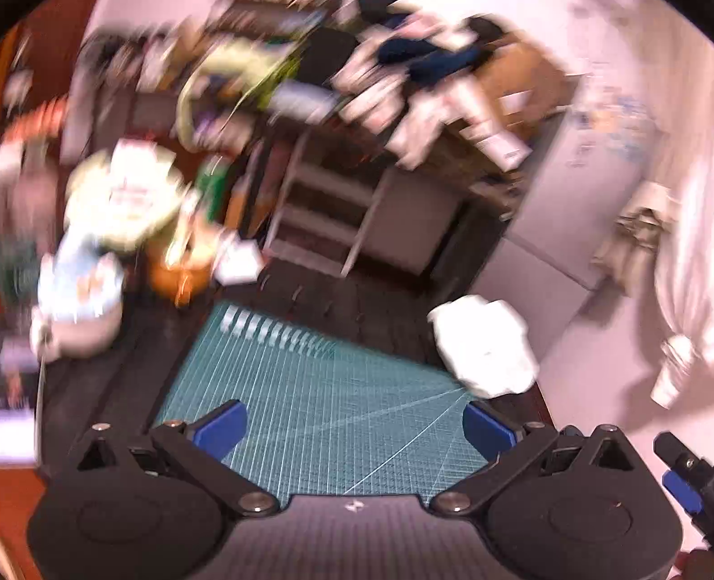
Find the real distance, not the image one, between the spot at pixel [98, 461] and the spot at pixel [177, 470]. Answer in meters. Roughly is fine.
About 0.03 m.
How much distance separates the camera from the spot at pixel [372, 123] in meters? Roughly is fine.
About 1.01 m.
How far does the spot at pixel [546, 247] sit from the spot at pixel [492, 359] in meters? Roughly is fine.
About 0.84 m.
What is the true 3D distance from the spot at pixel [372, 123] to the spot at pixel [297, 208] in meters? Roughly is fine.
About 0.66 m.
I need to know: is the spot at pixel [84, 408] over 0.1 m from the camera? Write 1 for yes and 0 for no.
1
how far away is the spot at pixel [98, 461] from the camera in this shot
Answer in meters. Roughly is fine.
About 0.06 m.
What distance separates the spot at pixel [177, 470] from the camera in meters? Roughly is fine.
About 0.07 m.
i need the depth for the spot at pixel [492, 359]
Answer in meters. Roughly is fine.
About 0.50 m.
